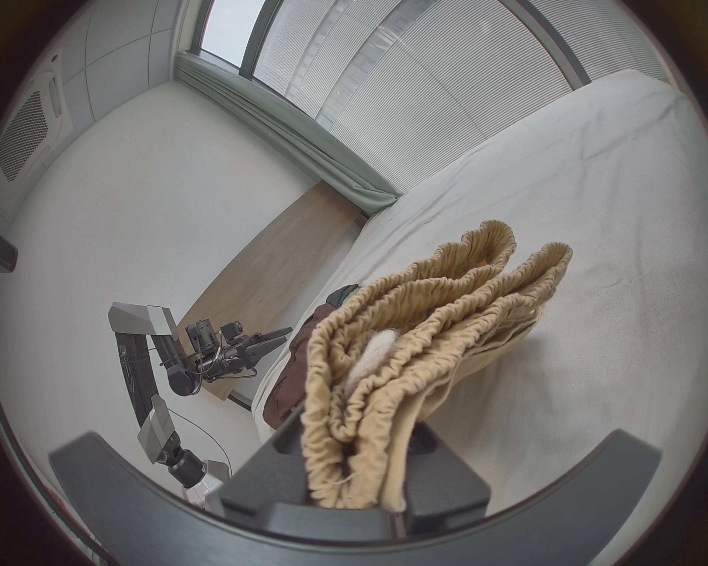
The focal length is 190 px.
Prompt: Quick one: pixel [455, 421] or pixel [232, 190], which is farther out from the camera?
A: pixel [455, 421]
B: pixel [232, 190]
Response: B

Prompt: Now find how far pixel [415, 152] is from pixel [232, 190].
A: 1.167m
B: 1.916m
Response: A

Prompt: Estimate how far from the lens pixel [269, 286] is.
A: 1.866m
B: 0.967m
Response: B

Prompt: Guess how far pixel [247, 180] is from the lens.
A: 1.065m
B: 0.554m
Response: A

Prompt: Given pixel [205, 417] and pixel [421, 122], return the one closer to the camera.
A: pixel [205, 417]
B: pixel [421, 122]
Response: A

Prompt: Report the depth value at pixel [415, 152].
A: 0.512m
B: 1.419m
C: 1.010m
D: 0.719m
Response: C

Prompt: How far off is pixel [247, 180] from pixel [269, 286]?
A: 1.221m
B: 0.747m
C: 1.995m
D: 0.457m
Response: B

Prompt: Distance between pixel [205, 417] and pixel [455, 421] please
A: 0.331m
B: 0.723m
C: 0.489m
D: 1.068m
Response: D

